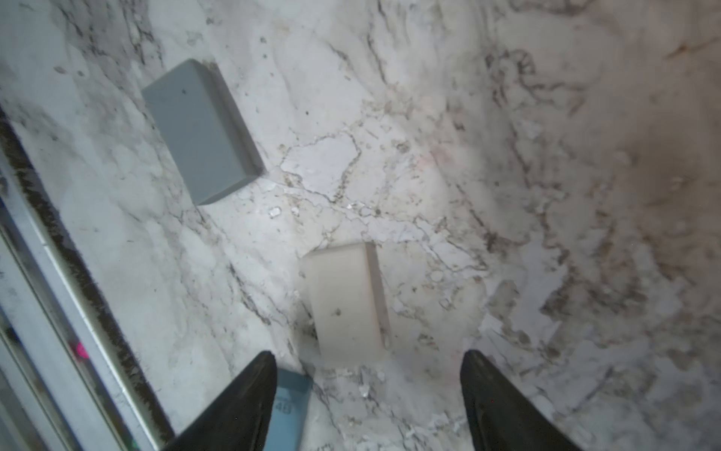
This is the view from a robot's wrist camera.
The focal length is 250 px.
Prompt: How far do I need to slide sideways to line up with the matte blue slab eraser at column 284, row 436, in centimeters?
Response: Left 3.4 centimeters

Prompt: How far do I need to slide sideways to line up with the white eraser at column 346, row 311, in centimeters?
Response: Left 0.7 centimeters

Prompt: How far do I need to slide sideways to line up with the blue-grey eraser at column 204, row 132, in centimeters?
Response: Left 6.0 centimeters

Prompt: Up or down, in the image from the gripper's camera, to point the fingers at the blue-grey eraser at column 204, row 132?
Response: Up

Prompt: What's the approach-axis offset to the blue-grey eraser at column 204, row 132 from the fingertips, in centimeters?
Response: 3.5 centimeters

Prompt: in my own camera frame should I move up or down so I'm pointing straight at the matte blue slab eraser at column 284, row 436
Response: Down

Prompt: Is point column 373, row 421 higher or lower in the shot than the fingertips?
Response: Lower

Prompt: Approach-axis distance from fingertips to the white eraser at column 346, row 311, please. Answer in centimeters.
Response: 1.2 centimeters

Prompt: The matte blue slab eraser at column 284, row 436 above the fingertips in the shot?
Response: No

